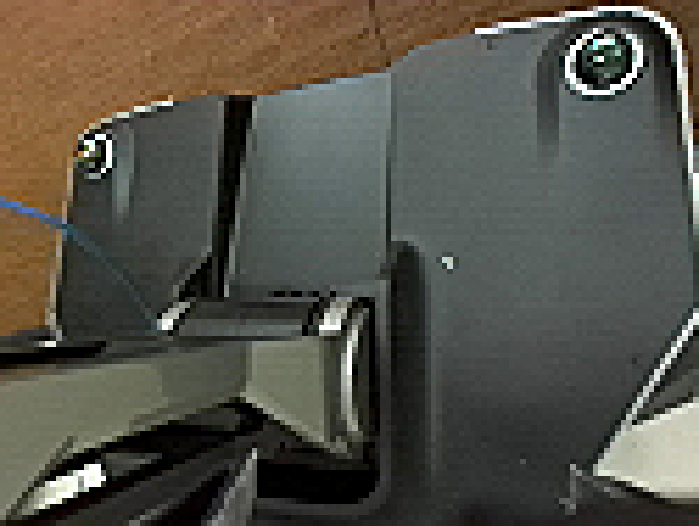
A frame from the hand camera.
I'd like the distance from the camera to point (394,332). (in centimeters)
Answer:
about 42.0 centimeters
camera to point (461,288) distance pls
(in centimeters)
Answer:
about 41.6 centimeters
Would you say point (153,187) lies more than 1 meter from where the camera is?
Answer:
nope
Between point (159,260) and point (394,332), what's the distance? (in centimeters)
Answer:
about 27.3 centimeters
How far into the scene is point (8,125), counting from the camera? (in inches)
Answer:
about 43.0 inches
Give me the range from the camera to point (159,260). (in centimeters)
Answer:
about 53.6 centimeters
